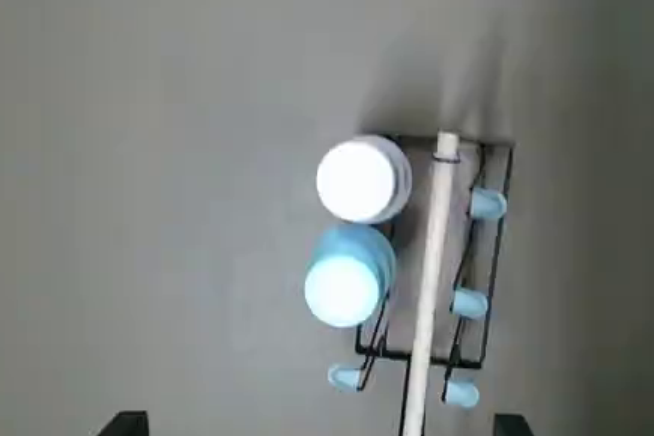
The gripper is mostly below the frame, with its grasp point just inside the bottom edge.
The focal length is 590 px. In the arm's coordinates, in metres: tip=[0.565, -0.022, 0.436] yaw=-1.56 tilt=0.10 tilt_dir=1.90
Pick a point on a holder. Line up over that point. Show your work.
Holder: at (432, 290)
Spot straight below the gripper: (395, 214)
Error right in the picture ≈ 0.034 m
Error up in the picture ≈ -0.032 m
Picture right, in the arm's axes = (cos(yaw), sin(yaw)) = (cos(-1.56), sin(-1.56)) = (0.011, -1.000)
Picture up, in the arm's axes = (-sin(yaw), cos(yaw)) = (1.000, 0.011)
Move = error right × picture right + error up × picture up = 0.034 × (0.011, -1.000) + (-0.032) × (1.000, 0.011) = (-0.032, -0.034) m
Target = tip + move = (0.565, -0.022) + (-0.032, -0.034) = (0.533, -0.056) m
Distance to move = √((-0.032)² + (-0.034)²) = 0.047 m
Lined up to begin with (within 0.02 m)? 0.047 ≥ 0.02, so no
